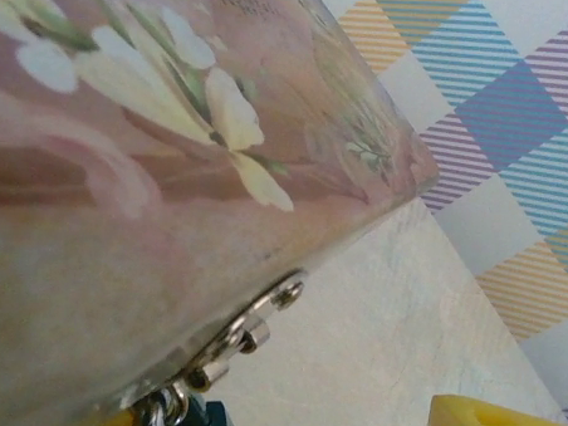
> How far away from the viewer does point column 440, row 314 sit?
Point column 440, row 314 sits about 35.4 centimetres away.
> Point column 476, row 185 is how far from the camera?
Its depth is about 55.7 centimetres.
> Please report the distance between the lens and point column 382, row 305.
About 28.4 centimetres from the camera.
